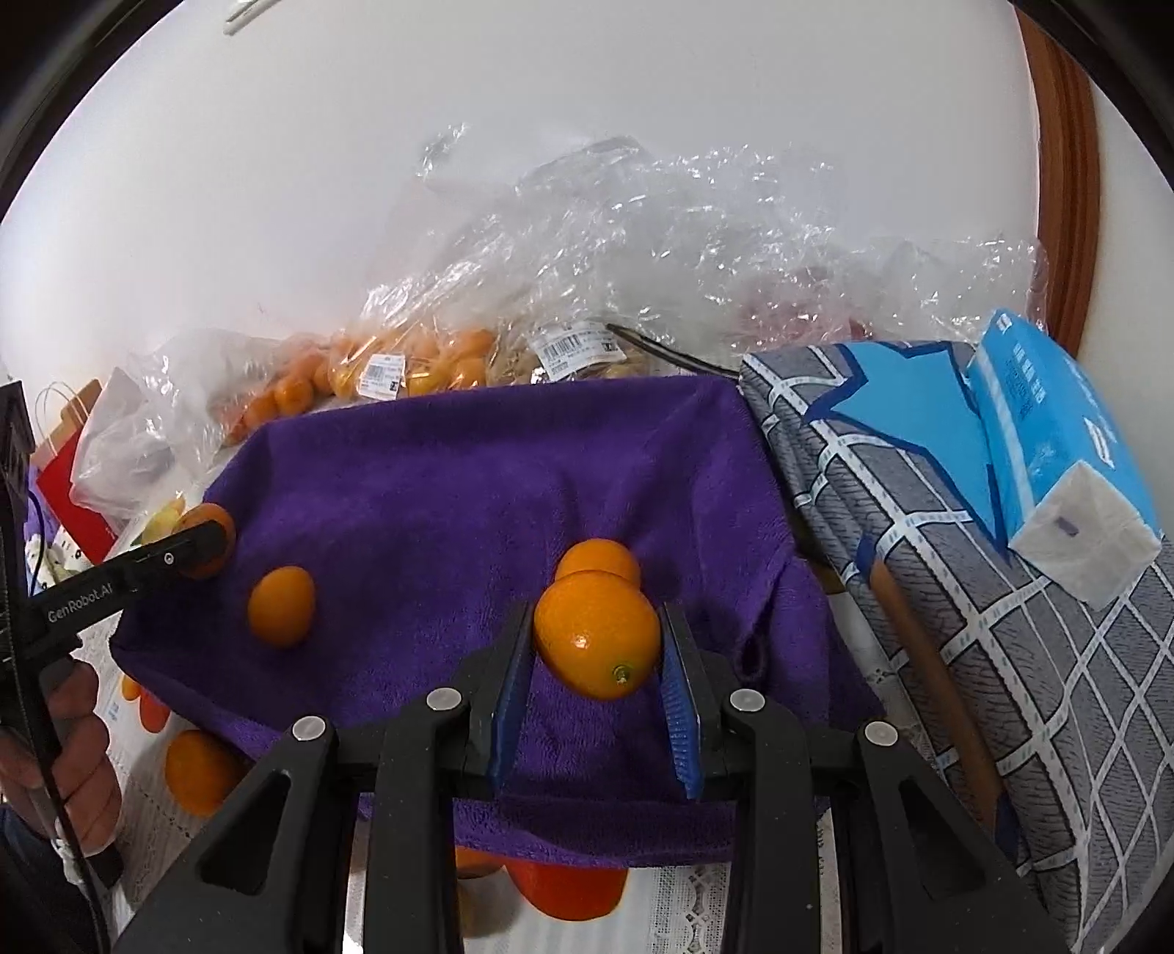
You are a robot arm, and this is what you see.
How wide is the small smooth orange fruit, for grasping purposes?
Options: 3.4 centimeters | 18.7 centimeters | 6.0 centimeters | 10.6 centimeters
=> 3.4 centimeters
i need the depth for the grey checked cushion
Options: 10.5 centimeters | 4.9 centimeters | 22.3 centimeters
=> 10.5 centimeters
For this image, determine the depth of the small smooth orange fruit.
Options: 10.0 centimeters | 5.0 centimeters
=> 10.0 centimeters
